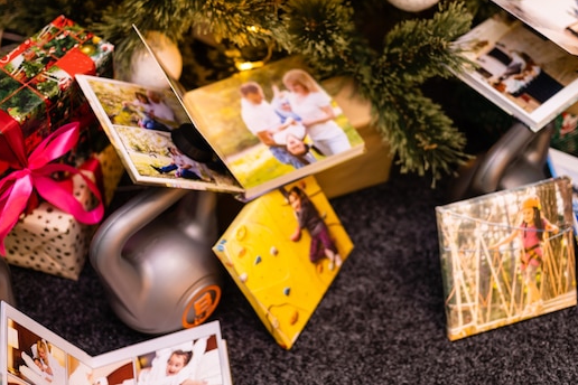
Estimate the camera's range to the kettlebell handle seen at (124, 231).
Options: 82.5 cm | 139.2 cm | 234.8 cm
139.2 cm
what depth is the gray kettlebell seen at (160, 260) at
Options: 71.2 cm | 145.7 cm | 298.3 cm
145.7 cm
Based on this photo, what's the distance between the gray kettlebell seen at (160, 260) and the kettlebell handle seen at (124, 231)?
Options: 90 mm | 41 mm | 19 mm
90 mm
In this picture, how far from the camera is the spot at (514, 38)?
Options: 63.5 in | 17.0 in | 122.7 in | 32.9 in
63.5 in
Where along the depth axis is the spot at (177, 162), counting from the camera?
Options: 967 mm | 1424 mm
1424 mm
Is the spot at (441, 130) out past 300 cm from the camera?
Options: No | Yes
No
